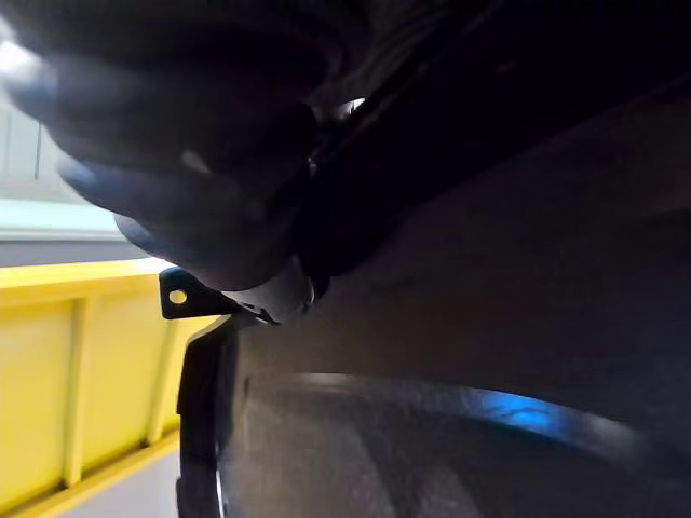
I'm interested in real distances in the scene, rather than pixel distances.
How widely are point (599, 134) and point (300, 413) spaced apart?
176 mm

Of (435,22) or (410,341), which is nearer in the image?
(435,22)

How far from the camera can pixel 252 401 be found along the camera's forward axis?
0.611ft

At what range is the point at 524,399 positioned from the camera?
0.081 m

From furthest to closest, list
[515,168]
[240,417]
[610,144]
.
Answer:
1. [240,417]
2. [610,144]
3. [515,168]

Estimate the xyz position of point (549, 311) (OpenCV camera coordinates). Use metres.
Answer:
(0.049, 0.009, 0.076)

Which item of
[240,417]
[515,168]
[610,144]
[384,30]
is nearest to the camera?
[384,30]

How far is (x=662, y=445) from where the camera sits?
6.2 cm

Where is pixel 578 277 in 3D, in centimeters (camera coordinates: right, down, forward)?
(5.5, 0.2, 7.6)

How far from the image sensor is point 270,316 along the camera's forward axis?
0.121m

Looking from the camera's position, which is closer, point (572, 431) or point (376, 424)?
point (572, 431)

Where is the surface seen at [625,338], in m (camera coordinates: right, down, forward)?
(0.055, 0.013, 0.062)

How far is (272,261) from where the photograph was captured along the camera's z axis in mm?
92

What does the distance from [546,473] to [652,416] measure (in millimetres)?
28

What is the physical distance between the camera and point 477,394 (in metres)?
0.092

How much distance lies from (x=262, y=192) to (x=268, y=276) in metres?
0.033

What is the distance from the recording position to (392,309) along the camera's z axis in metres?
0.109

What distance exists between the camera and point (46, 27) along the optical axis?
0.131 feet

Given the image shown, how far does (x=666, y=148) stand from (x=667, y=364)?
0.070 m

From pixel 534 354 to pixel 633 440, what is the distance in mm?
22

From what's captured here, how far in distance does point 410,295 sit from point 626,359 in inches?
2.03

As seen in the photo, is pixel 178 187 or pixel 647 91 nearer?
pixel 178 187

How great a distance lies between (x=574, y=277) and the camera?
76 mm
